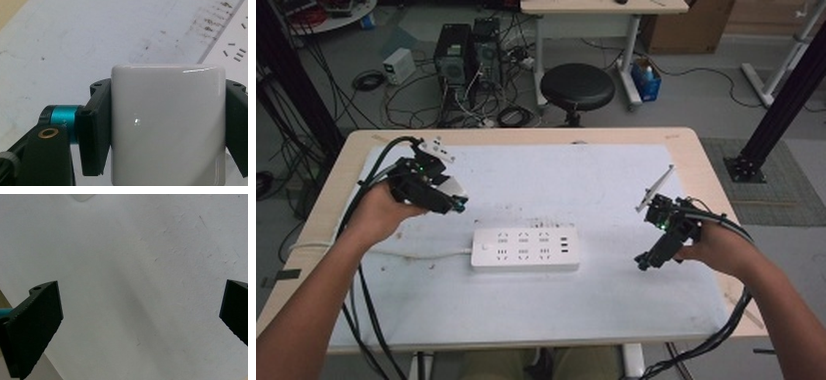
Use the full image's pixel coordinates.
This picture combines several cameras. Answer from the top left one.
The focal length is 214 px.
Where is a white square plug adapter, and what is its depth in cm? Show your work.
Position in the image: (169, 124)
Endpoints: (112, 126), (224, 126)
Apparent span = 224 - 112 = 112 px
Physical span ≈ 4.7 cm
Distance from the camera = focal length × physical span / apparent span = 214 × 4.7 / 112 = 9.0 cm
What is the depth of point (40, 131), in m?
0.072
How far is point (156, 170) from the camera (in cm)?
8.8
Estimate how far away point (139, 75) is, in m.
0.089
